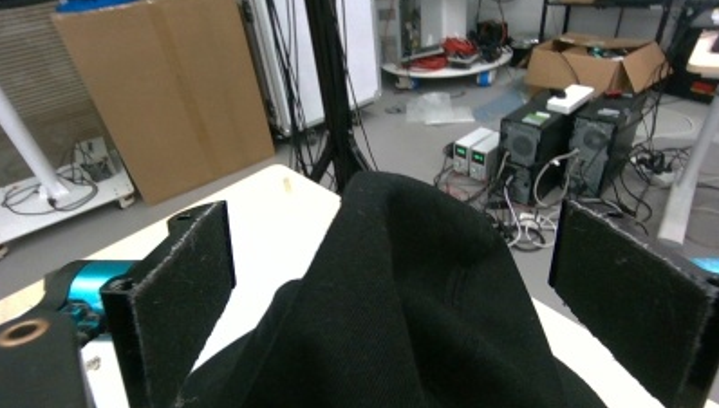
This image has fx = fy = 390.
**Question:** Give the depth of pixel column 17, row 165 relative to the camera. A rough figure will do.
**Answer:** 2.2 meters

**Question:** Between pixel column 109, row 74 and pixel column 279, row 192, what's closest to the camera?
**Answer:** Pixel column 279, row 192

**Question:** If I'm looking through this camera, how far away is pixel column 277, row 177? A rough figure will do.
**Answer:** 0.8 meters

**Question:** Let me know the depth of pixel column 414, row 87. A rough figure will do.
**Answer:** 2.9 meters

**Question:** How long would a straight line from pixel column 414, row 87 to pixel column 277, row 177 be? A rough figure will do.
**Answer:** 2.3 meters

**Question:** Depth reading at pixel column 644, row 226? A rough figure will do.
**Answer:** 1.4 meters

